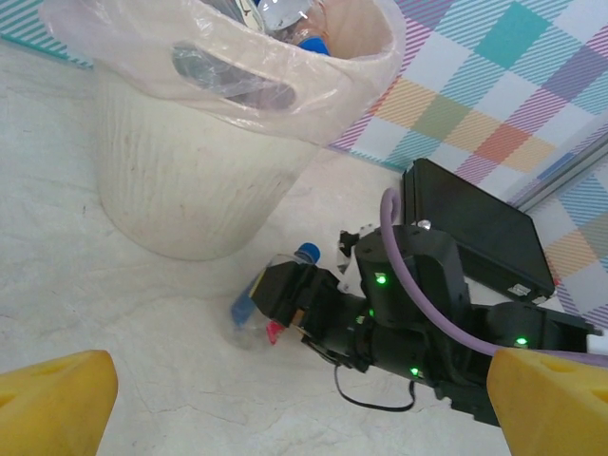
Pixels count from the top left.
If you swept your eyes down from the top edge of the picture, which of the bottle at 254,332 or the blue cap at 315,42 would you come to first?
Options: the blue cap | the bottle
the blue cap
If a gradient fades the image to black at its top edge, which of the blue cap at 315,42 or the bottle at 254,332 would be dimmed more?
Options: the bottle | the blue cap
the blue cap
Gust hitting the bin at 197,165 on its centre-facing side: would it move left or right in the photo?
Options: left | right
left
